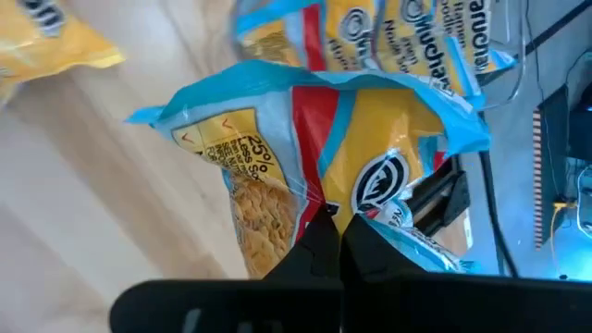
* **the surface at (524, 85) distance from lens:** 77.0 in
* **camera-to-surface at (339, 17) distance:** 8.3 in
* **measured distance the surface at (339, 17) to the surface at (215, 91):** 5.9 in
* **the surface at (464, 34) camera distance:** 10.1 in
